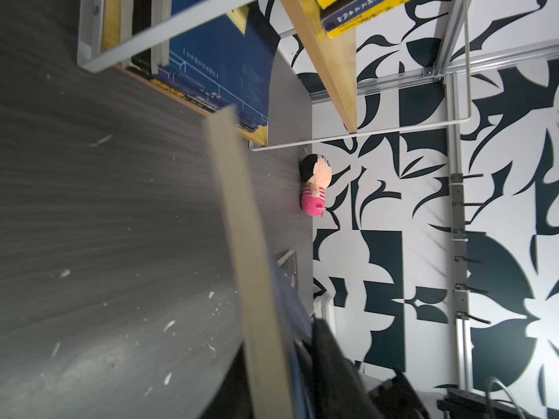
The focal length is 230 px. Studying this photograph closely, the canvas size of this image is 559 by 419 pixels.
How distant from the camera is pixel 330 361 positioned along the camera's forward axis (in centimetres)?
7.0

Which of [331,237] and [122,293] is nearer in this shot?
[122,293]

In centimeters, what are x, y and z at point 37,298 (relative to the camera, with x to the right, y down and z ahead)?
(-19.1, 6.5, 19.4)

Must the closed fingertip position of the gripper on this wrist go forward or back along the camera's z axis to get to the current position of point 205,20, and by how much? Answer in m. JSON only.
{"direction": "forward", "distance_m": 0.056}

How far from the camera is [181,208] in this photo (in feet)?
1.048

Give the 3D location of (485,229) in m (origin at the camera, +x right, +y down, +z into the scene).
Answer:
(0.613, 0.056, 0.679)

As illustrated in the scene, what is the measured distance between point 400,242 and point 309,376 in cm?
80.2

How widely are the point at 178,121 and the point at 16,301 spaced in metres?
0.229

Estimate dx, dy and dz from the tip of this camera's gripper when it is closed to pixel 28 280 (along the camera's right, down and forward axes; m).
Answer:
(-0.196, 0.003, 0.093)

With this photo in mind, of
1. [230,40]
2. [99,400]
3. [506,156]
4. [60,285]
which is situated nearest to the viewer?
[60,285]

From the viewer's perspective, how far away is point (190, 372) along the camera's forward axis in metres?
0.333

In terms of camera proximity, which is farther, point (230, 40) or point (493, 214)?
point (493, 214)

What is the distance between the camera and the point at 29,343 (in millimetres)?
191

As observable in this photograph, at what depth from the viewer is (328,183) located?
71.7 centimetres

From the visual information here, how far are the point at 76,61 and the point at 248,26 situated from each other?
19.7cm

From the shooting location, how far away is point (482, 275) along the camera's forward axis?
0.681 meters

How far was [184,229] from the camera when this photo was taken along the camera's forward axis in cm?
32.4

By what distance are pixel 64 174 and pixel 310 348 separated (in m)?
0.241

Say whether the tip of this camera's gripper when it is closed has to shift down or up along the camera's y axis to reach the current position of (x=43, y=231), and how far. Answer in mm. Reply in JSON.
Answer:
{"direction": "up", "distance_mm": 31}

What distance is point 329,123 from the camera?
0.876 metres

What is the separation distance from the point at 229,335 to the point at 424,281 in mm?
647

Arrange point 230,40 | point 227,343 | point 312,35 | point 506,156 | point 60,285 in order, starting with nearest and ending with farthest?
point 312,35, point 60,285, point 230,40, point 227,343, point 506,156

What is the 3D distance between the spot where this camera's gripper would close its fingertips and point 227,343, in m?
0.364

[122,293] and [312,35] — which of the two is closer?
[312,35]

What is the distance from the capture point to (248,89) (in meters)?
0.324

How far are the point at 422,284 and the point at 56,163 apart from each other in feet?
2.920

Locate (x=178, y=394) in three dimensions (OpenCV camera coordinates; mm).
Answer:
(-130, 222, 315)
